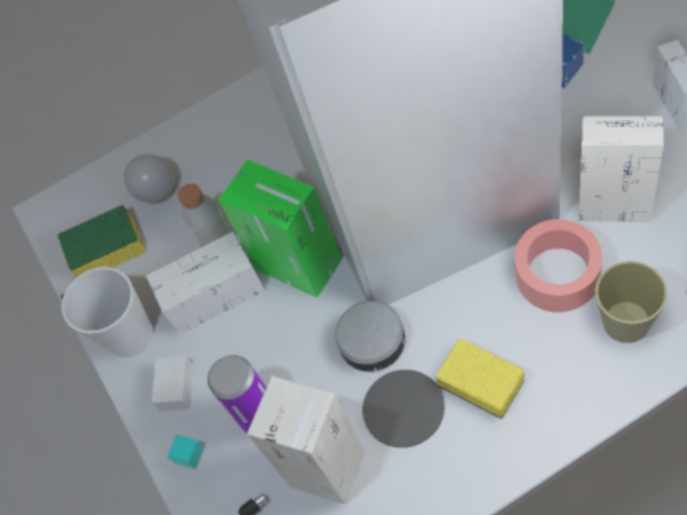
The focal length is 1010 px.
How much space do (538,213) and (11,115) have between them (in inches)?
63.07

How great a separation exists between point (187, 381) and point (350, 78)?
51.2 cm

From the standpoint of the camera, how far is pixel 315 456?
102.1 centimetres

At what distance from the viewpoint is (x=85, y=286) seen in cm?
127.7

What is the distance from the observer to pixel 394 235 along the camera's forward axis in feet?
3.80

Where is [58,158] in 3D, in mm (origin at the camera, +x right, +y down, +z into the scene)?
(-646, -225, 2367)

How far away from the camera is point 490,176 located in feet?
3.74

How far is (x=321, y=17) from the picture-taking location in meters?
0.85

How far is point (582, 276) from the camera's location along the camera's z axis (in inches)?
47.31

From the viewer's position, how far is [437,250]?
1.23 meters

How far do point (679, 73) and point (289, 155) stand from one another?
1.749ft

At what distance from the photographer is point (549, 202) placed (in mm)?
1241

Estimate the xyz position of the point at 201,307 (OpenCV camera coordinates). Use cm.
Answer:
(-17.9, 6.3, 129.1)

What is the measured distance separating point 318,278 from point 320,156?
316mm
